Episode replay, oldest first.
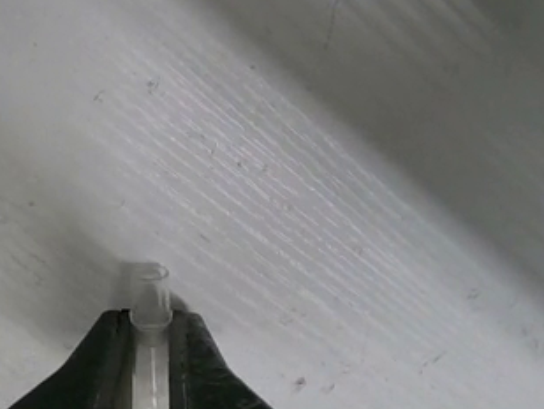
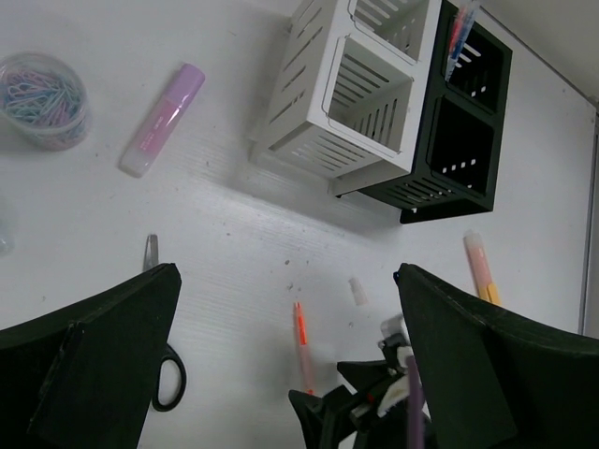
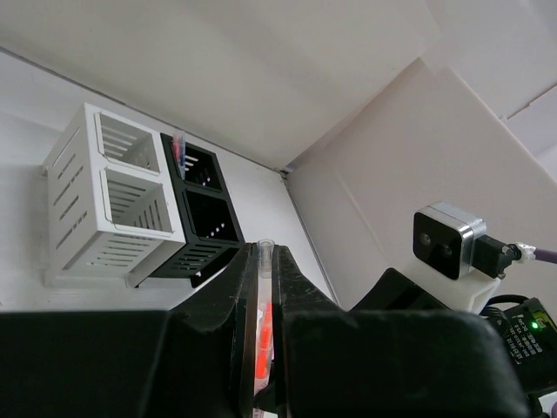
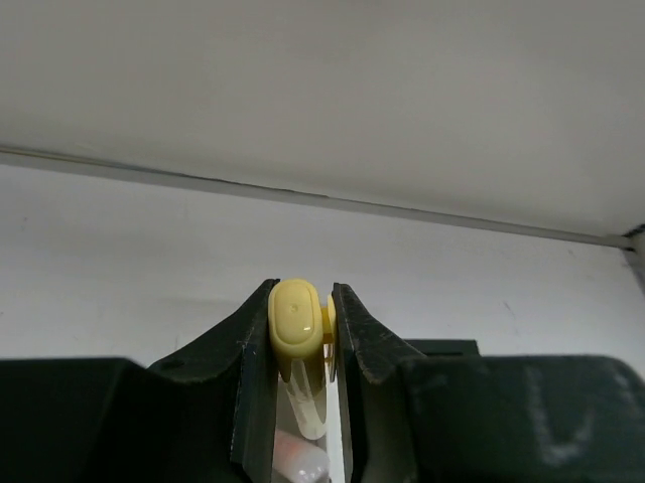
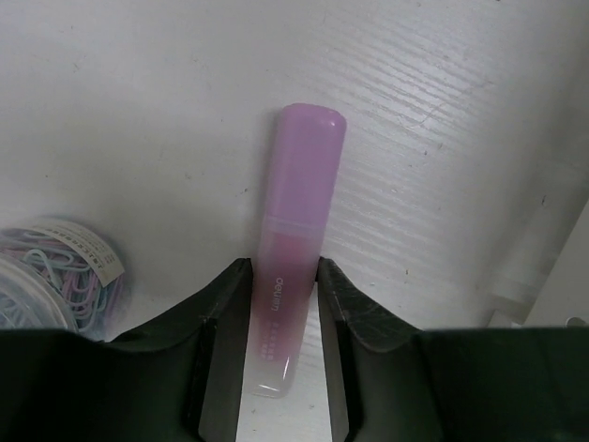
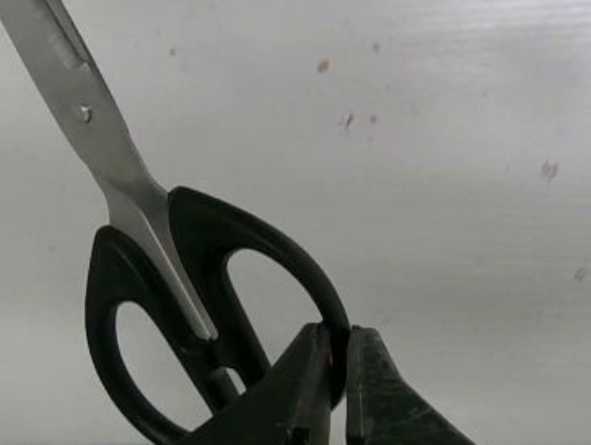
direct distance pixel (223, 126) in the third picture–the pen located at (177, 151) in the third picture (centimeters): 36
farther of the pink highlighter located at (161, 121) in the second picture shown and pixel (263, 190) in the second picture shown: pixel (263, 190) in the second picture shown
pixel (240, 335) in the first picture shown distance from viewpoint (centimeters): 15
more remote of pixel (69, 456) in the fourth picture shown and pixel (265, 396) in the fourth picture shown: pixel (265, 396) in the fourth picture shown
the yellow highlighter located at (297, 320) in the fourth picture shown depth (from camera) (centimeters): 11
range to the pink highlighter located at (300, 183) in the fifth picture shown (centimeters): 13
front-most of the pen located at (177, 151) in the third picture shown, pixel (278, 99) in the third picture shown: pen located at (177, 151) in the third picture shown
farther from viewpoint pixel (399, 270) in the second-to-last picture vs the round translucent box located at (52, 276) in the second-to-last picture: pixel (399, 270) in the second-to-last picture
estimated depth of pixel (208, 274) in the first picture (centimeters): 15
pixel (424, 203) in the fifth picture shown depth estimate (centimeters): 14
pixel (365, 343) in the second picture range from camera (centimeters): 43
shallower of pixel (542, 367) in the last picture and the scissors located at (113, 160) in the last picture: scissors located at (113, 160) in the last picture
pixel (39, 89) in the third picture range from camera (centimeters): 55
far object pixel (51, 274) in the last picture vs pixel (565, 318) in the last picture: pixel (51, 274) in the last picture
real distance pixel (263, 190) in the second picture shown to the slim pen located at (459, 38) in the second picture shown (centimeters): 25
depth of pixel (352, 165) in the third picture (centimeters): 100
